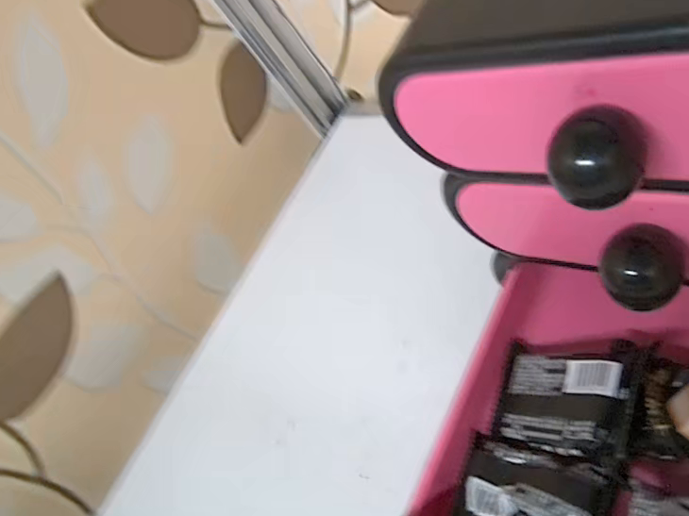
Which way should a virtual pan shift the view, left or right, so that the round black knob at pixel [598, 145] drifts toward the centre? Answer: right
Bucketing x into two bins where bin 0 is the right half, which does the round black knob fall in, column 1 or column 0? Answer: column 0
